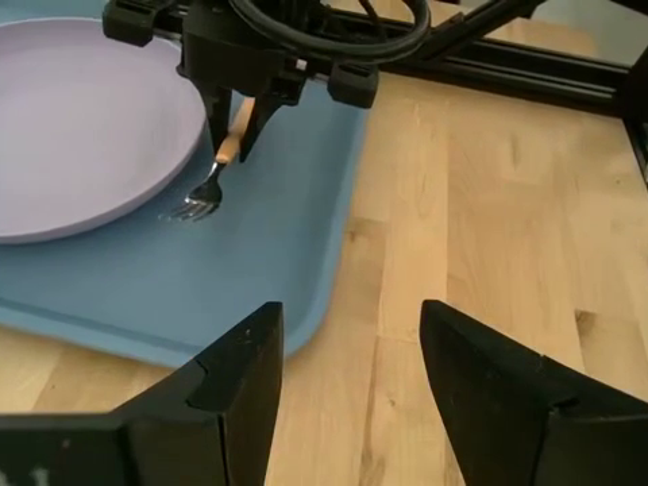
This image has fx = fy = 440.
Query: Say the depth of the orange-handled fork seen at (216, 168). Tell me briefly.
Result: It's about 325 mm away.
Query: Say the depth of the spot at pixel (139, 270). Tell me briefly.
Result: It's about 290 mm away.
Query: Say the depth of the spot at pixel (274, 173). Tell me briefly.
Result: It's about 352 mm away.
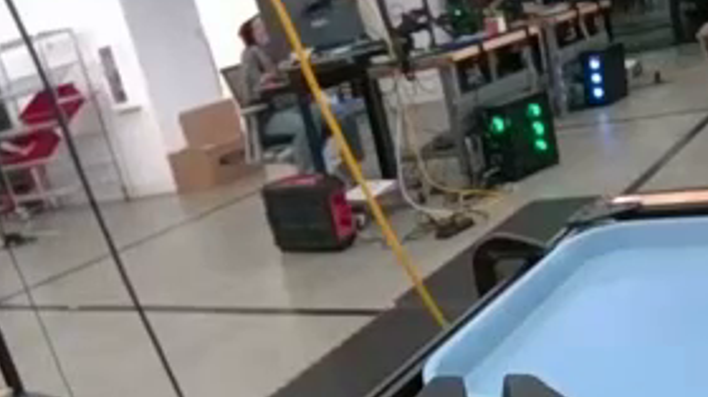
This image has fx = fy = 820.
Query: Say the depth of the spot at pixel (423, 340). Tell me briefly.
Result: It's about 2941 mm away.
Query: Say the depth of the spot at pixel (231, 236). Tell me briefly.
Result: It's about 5370 mm away.
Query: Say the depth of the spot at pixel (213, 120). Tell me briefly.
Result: It's about 6712 mm away.
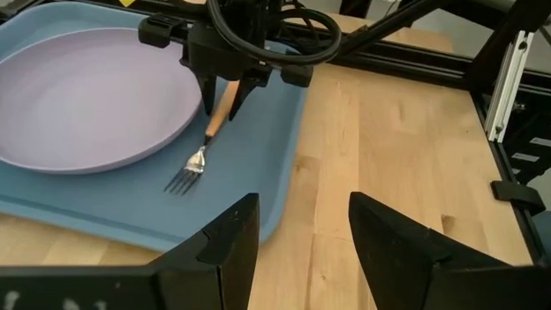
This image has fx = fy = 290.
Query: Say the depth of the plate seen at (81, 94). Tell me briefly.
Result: It's about 360 mm away.
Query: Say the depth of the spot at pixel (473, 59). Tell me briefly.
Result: It's about 449 mm away.
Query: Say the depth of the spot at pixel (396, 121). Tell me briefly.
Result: It's about 397 mm away.
